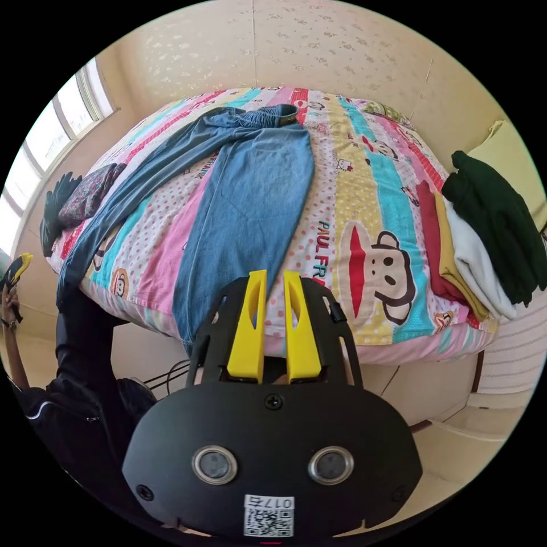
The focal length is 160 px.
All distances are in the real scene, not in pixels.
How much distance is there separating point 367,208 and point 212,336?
1.184ft

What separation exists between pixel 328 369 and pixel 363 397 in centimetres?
1.9

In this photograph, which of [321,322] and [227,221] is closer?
[321,322]

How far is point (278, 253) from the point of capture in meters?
0.238

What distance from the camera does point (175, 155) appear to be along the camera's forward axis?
325mm

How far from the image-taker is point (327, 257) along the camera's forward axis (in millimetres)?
239

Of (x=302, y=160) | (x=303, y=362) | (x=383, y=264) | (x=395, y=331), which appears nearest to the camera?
(x=303, y=362)

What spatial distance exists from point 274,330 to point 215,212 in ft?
0.748

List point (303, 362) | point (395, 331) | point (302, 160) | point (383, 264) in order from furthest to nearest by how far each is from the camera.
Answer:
point (302, 160), point (383, 264), point (395, 331), point (303, 362)

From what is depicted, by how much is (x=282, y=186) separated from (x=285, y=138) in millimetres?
220

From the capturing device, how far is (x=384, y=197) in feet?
0.992

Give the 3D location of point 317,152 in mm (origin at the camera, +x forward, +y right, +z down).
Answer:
(345, 118, -342)

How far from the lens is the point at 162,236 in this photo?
26.2 cm

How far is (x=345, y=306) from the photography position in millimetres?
218

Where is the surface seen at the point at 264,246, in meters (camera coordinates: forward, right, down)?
(0.243, -0.014, -0.050)

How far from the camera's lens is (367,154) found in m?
0.360

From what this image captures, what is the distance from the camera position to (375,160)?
0.353 meters

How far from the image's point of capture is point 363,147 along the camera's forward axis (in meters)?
0.373

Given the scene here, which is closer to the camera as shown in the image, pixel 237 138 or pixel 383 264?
pixel 383 264

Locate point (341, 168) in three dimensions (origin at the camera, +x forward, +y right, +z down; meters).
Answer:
(0.327, 0.170, -0.277)

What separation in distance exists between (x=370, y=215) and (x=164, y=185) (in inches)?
19.16

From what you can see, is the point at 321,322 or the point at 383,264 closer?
the point at 321,322

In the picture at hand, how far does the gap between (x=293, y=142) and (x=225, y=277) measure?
1.350 feet
